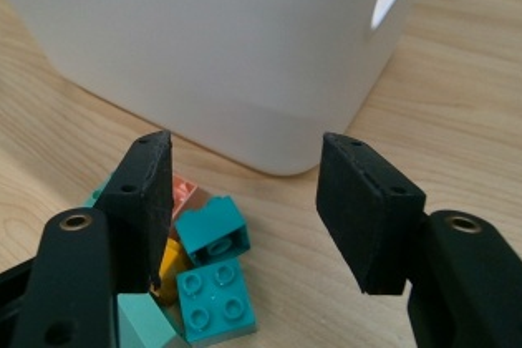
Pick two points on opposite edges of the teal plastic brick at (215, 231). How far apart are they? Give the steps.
Physical size ≈ 3.1 cm
Edges: (184, 247), (242, 218)
Size in pixels = √((242 - 184)² + (247 - 218)²) = 65 px
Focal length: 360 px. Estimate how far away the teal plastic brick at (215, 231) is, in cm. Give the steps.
Distance = focal length × physical size / size in pixels = 360 × 3.1 / 65 = 17.2 cm
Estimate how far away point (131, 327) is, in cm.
15.6
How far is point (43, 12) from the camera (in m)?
0.22
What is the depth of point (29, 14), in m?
0.23
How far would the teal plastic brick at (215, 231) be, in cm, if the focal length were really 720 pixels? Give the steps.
Distance = focal length × physical size / size in pixels = 720 × 3.1 / 65 = 34.3 cm
